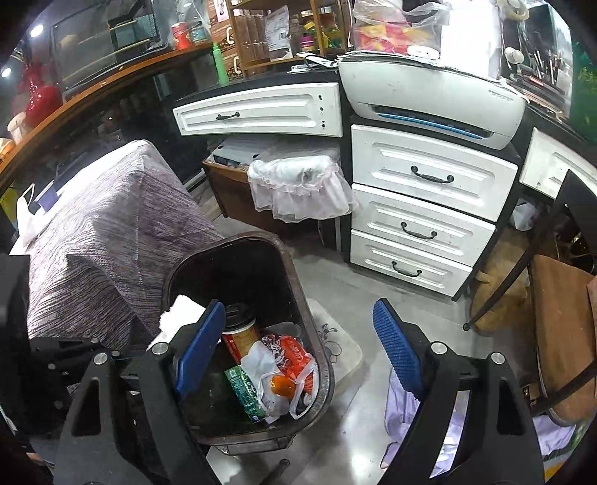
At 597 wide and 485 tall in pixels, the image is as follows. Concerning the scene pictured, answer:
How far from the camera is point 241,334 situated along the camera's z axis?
0.409 metres

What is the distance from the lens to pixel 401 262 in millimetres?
727

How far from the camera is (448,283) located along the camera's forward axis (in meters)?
0.668

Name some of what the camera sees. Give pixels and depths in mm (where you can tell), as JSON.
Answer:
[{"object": "white plastic bag", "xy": [261, 369], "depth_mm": 387}, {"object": "green packet", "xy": [243, 388], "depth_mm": 362}, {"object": "coffee cup", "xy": [241, 328], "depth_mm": 409}, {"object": "white wad", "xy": [179, 312]}]

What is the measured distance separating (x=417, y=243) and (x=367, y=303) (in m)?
0.312

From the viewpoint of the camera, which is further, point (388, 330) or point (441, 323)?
point (441, 323)

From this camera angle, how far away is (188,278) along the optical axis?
1.208 ft

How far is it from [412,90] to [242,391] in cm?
67.0

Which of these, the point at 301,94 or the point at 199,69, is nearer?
the point at 301,94

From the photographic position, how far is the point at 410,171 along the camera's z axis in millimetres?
510

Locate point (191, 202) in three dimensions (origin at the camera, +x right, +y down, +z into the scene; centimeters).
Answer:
(-18.7, -6.8, 36.6)

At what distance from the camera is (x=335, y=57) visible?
1.784 feet

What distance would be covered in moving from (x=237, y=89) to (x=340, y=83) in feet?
1.161

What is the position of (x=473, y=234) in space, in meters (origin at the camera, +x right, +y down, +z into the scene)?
(0.481, -0.022, 0.498)

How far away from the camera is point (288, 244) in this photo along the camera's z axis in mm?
1093

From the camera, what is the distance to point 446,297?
2.488 feet

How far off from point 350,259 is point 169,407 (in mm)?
874

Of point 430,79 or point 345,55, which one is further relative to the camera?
point 345,55
